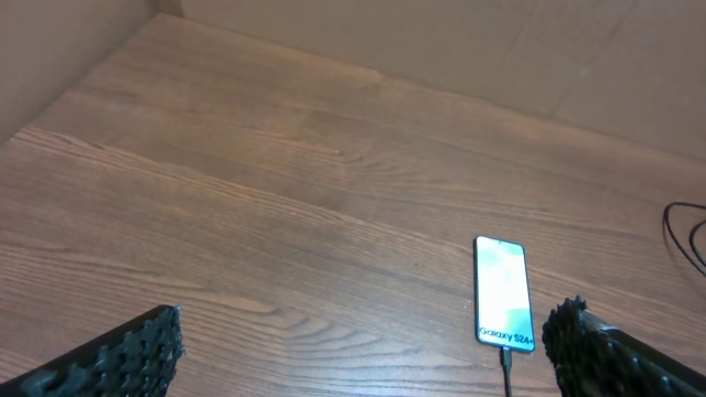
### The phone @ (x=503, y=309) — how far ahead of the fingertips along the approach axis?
Roughly 29.5 centimeters

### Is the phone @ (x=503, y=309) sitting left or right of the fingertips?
Right

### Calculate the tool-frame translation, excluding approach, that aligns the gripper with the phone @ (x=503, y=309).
Right: 20.0 centimeters, down: 27.1 centimeters

